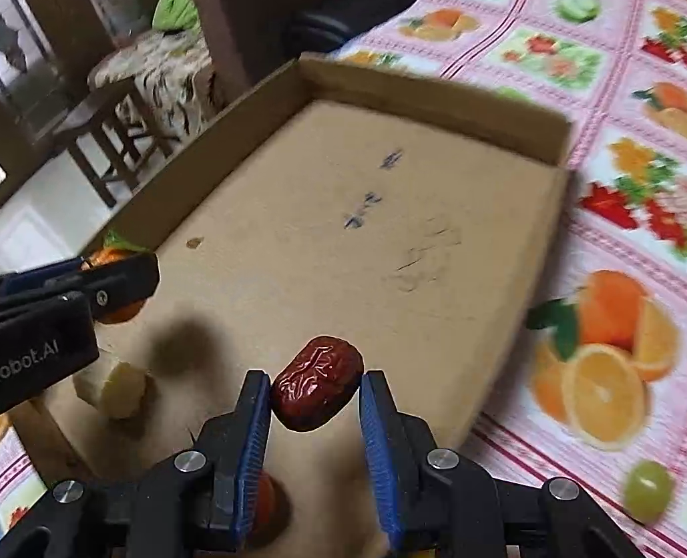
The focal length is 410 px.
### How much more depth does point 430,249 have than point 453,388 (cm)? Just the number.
4

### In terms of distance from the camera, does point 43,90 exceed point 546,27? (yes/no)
yes

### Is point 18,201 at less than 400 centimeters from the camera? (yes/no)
yes

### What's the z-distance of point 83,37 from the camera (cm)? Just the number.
207

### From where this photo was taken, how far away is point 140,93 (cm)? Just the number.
149

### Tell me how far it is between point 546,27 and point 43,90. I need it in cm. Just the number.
302

